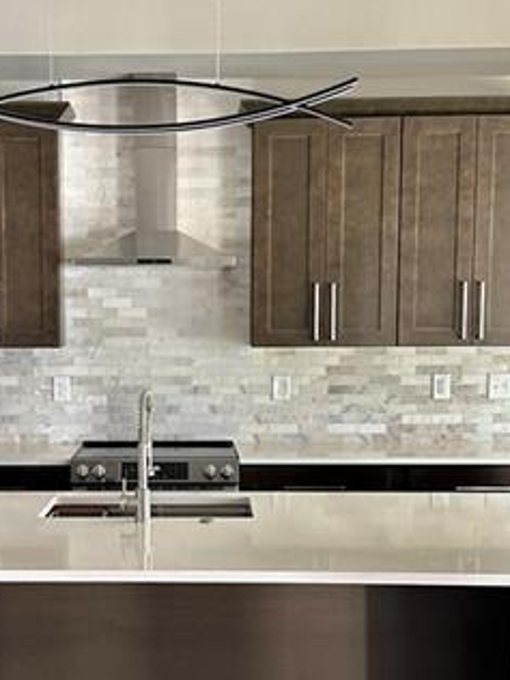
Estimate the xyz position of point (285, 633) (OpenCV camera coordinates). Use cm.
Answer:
(9, 88, 308)

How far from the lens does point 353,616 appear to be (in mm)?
3086

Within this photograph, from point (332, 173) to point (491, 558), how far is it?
263cm

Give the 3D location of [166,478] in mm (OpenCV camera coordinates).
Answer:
(-400, 627, 4642)

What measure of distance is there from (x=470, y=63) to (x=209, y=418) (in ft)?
6.78

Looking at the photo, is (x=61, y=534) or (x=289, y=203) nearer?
(x=61, y=534)

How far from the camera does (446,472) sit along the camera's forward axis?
482cm

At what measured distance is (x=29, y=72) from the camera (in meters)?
4.85

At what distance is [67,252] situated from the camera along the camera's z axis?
5246 millimetres

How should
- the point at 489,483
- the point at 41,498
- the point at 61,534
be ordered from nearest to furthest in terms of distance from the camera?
the point at 61,534 → the point at 41,498 → the point at 489,483

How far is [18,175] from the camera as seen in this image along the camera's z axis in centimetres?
489

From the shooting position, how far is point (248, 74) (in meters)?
5.05

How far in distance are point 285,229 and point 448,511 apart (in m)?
1.99

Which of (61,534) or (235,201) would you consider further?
(235,201)

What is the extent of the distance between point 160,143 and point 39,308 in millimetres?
1004

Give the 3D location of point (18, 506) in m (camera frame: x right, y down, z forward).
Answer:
(-0.78, 0.55, 3.34)

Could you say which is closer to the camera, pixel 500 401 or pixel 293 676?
pixel 293 676

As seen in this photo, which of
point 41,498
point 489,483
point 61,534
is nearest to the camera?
point 61,534

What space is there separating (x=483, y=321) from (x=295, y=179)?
111 cm

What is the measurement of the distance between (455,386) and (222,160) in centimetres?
164

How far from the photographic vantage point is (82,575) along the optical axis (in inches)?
98.2

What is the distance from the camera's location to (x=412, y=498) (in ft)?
11.8

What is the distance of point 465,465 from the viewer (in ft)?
15.8
